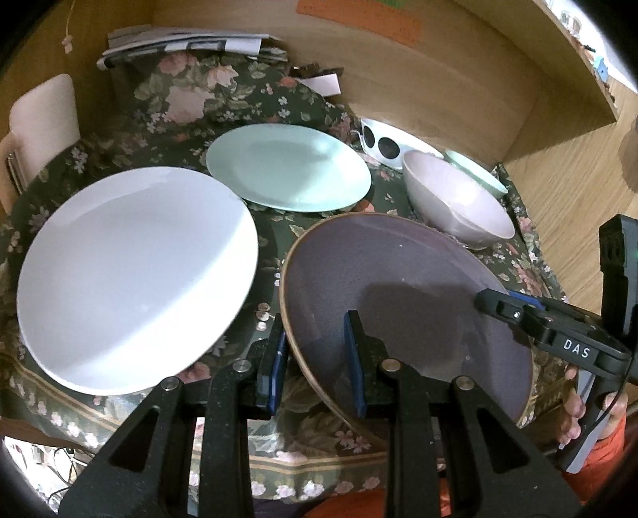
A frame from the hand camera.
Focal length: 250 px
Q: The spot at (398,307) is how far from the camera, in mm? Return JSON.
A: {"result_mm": 160}
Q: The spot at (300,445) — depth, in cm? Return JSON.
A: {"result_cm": 11}
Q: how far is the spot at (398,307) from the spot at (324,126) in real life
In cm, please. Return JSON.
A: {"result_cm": 28}
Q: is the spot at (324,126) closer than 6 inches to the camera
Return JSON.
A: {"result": false}
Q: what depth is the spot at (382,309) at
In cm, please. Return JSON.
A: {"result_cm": 16}
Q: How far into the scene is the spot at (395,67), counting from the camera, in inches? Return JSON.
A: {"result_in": 12}
